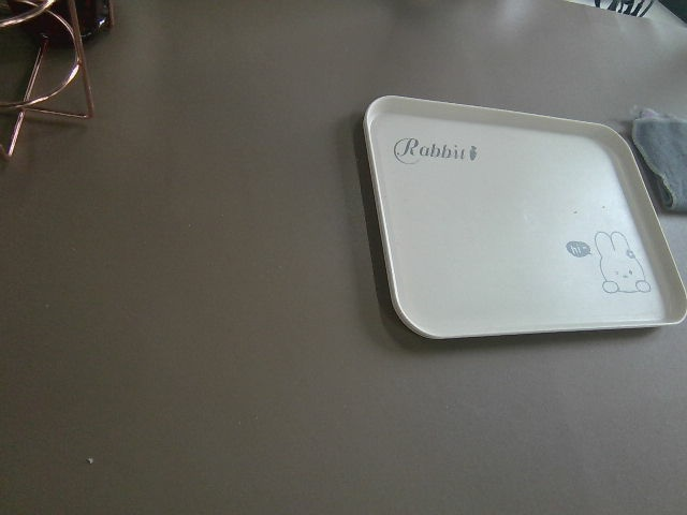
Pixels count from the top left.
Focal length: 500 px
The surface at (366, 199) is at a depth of 40.8 centimeters.
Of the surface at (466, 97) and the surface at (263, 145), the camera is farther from the surface at (466, 97).
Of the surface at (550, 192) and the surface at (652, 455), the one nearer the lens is the surface at (652, 455).
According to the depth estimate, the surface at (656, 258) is 49.2 centimeters from the camera.
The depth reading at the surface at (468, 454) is 35.3 centimeters.
